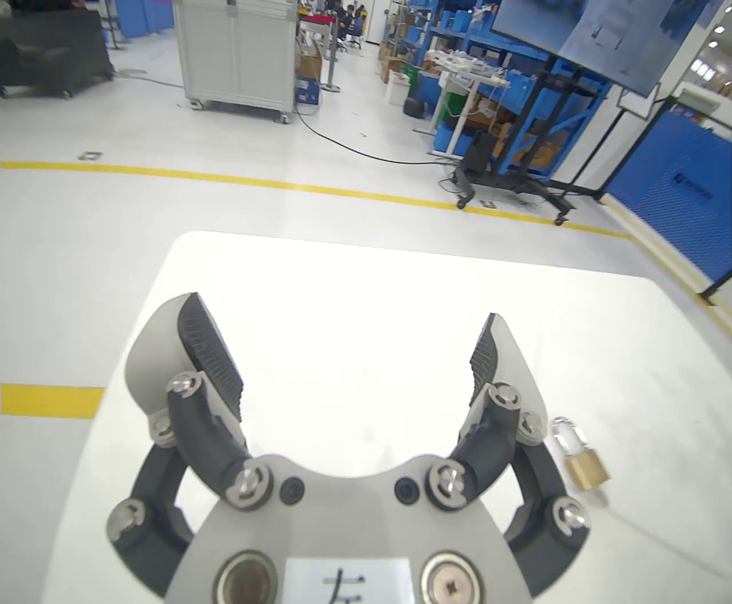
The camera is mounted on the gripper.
Measured point to point, the surface at 188,95 and the surface at 607,257 are 12.7 ft apart.
From the lens, the surface at 188,95 is about 7.8 ft away.
The camera is separated from the surface at 429,436 by 0.9 ft.
The depth of the surface at 607,257 is 6.7 ft.
